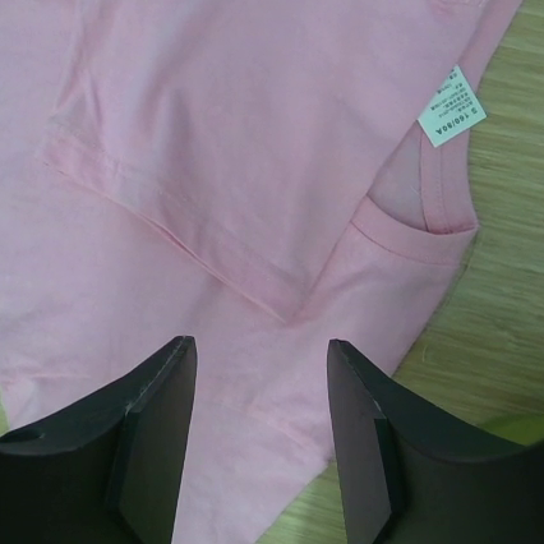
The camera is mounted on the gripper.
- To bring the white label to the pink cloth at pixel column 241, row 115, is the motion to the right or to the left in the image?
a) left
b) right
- a
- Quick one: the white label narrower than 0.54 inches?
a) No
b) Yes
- a
